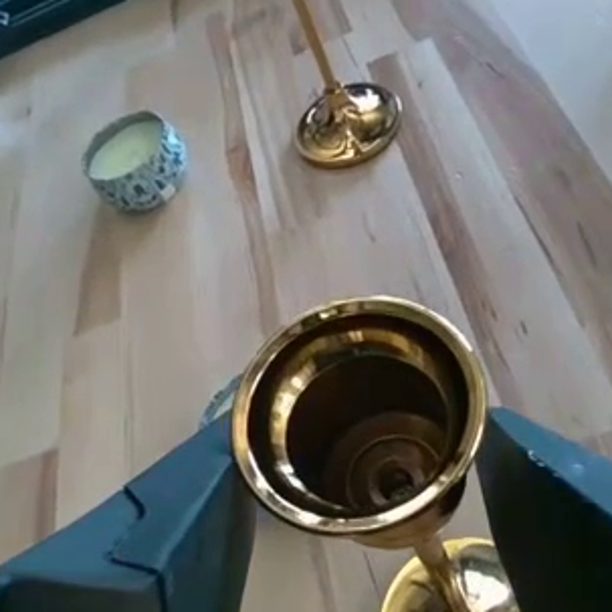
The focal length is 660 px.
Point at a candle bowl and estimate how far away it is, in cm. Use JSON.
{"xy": [136, 154], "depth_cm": 40.6}
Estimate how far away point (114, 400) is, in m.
0.351
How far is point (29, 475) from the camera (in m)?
0.343
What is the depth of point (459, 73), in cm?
39.6
